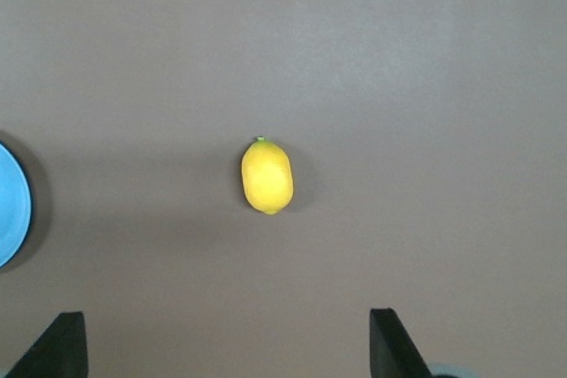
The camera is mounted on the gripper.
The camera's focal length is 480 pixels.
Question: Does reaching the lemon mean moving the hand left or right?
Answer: right

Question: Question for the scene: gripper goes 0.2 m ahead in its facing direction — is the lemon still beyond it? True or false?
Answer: true

